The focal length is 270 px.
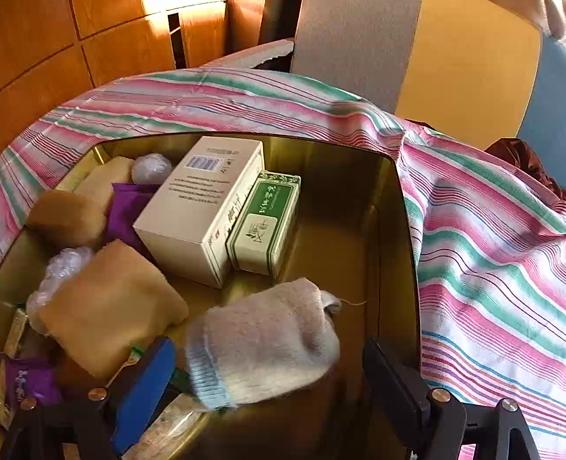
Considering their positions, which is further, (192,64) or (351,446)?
(192,64)

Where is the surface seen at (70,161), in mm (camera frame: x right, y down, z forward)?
(-300, -112, 289)

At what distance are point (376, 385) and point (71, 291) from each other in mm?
151

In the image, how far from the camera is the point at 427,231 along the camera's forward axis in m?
0.212

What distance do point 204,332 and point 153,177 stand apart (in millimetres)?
138

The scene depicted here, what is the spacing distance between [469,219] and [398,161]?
0.287 feet

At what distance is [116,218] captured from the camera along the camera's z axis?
6.49 inches

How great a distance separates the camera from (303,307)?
0.113 m

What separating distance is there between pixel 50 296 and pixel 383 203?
0.233 metres

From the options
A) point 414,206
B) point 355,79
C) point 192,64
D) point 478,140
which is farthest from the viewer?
point 192,64

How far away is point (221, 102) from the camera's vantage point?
342mm

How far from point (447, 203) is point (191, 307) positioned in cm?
24.7

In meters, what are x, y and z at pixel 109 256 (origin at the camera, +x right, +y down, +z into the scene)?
(-0.096, 0.012, 0.126)

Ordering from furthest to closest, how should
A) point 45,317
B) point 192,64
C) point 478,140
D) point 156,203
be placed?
point 192,64
point 478,140
point 156,203
point 45,317

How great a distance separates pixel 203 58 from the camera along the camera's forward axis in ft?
3.201

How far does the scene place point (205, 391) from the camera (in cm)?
9.3

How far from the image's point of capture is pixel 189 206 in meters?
0.145

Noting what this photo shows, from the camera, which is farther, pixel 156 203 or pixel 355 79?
pixel 355 79

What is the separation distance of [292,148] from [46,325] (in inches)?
7.62

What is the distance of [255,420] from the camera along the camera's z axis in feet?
0.384

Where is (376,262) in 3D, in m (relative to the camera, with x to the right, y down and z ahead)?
(0.065, 0.021, 0.178)

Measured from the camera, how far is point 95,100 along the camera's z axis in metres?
0.450

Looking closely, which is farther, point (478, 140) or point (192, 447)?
point (478, 140)
